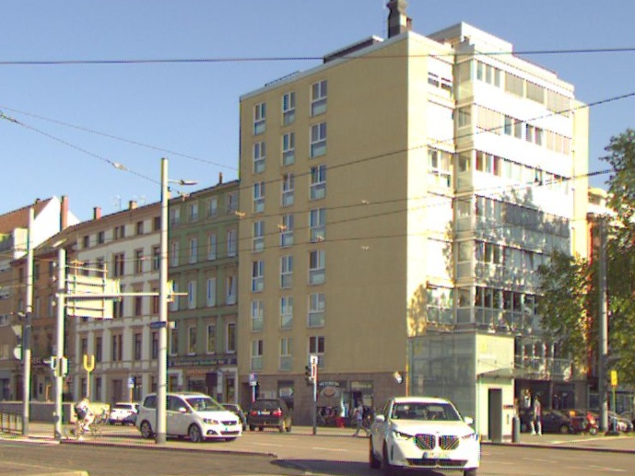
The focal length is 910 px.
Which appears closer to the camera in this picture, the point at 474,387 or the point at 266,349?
the point at 474,387

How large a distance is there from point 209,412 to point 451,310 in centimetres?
2870

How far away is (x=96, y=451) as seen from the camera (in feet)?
76.3

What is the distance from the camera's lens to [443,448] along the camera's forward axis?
18.5 m

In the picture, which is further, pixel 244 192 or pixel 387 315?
pixel 244 192

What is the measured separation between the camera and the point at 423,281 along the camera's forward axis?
59.3m

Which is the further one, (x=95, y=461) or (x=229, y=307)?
(x=229, y=307)

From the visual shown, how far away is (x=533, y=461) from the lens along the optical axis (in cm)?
2216

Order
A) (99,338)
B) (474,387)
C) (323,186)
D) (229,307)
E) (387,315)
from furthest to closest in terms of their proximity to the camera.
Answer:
(99,338) → (229,307) → (323,186) → (387,315) → (474,387)

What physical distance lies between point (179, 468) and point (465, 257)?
1609 inches

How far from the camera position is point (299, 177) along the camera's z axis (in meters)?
61.7

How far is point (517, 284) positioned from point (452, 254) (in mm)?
5450

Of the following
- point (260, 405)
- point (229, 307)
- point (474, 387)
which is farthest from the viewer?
point (229, 307)

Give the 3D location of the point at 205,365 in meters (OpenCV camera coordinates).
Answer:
(-8.31, 9.04, 66.72)

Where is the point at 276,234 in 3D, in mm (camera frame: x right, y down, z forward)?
(-2902, -230, 62890)

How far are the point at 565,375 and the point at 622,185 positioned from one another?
16.6 metres

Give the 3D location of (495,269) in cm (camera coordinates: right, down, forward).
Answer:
(1109, 203, 5886)

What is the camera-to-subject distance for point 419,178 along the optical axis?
5663 cm

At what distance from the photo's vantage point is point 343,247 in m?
58.2

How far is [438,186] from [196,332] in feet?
71.9

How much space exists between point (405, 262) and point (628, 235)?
1206cm

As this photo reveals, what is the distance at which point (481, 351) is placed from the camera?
37.4m

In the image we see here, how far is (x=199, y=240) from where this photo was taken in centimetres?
6935
